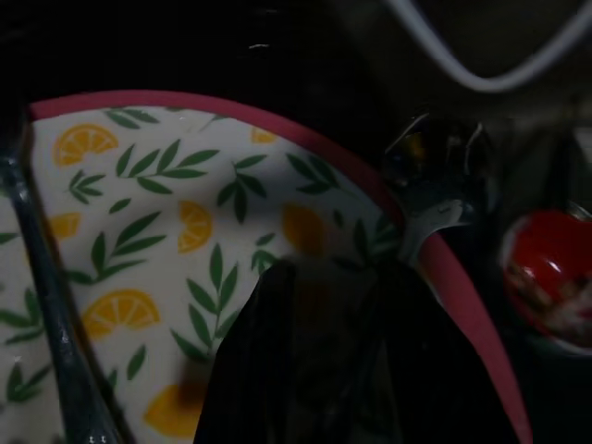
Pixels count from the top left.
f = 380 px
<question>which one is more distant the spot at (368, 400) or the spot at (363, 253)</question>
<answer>the spot at (363, 253)</answer>
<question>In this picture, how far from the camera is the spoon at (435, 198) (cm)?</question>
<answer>around 11.6 centimetres</answer>
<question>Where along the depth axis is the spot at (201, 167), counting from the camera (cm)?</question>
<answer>around 12.7 centimetres</answer>
